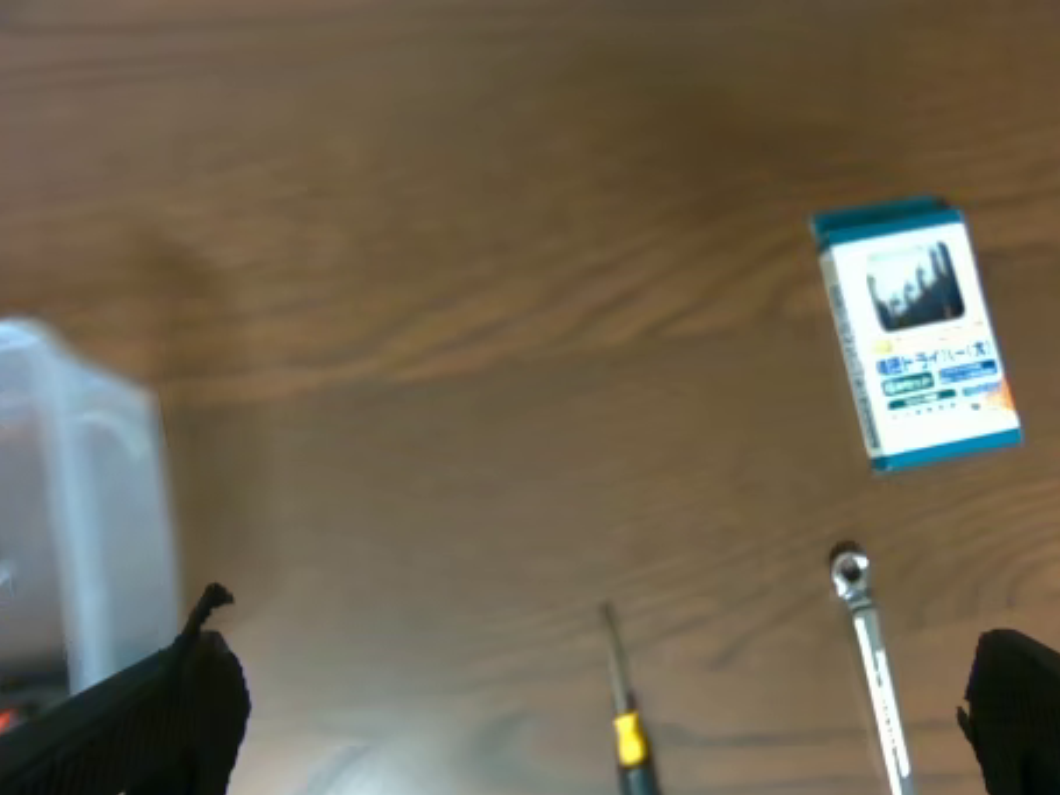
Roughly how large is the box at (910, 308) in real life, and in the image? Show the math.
Physical size ≈ 14.8 cm
Opposite edges: (885, 205), (948, 456)
Size in pixels = √((948 − 885)² + (456 − 205)²) = 259 px
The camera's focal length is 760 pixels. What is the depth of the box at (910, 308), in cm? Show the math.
Depth = focal length × physical size ÷ size in pixels = 760 × 14.8 ÷ 259 = 43.4 cm
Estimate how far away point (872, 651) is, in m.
0.384
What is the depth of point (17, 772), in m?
0.060
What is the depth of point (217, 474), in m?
0.394
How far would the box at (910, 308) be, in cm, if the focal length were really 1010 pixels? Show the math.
Depth = focal length × physical size ÷ size in pixels = 1010 × 14.8 ÷ 259 = 57.7 cm
